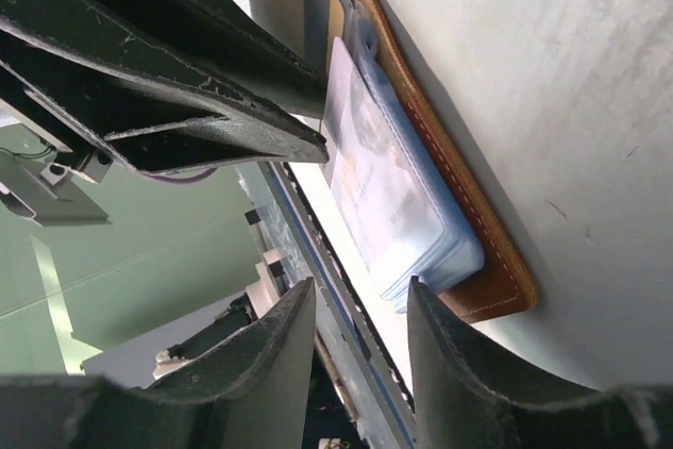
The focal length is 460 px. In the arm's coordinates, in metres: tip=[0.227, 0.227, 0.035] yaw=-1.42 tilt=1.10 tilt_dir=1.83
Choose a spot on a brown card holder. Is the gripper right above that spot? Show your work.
Brown card holder: pixel (498, 294)
Going straight down, the gripper lands at: (392, 274)
Gap right in the image ≈ 0.031 m
Gap up in the image ≈ 0.033 m, ignoring height (the point only appears below the landing spot because of the viewpoint)
Image right, in the arm's axes = (cos(yaw), sin(yaw)) = (cos(-1.42), sin(-1.42)) = (0.150, -0.989)
Image up, in the arm's axes = (-sin(yaw), cos(yaw)) = (0.989, 0.150)
Move = gap right × image right + gap up × image up = 0.031 × (0.150, -0.989) + 0.033 × (0.989, 0.150) = (0.037, -0.026) m
New position = tip + move = (0.227, 0.227) + (0.037, -0.026) = (0.264, 0.201) m
Length of the move = √(0.037² + (-0.026)²) = 0.045 m
Lined up (within 0.02 m)? 0.045 ≥ 0.02, so no
